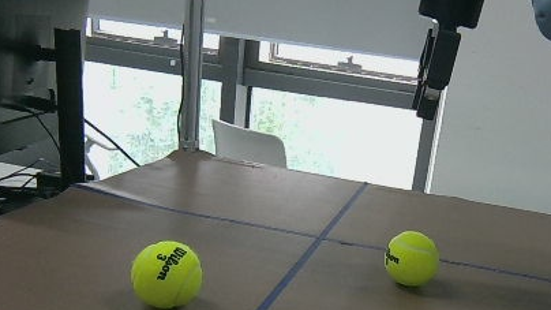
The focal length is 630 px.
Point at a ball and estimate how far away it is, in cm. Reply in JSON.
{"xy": [167, 269], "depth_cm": 62.2}
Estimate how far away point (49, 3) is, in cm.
106.3
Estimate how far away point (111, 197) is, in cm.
96.9
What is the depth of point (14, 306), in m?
0.609
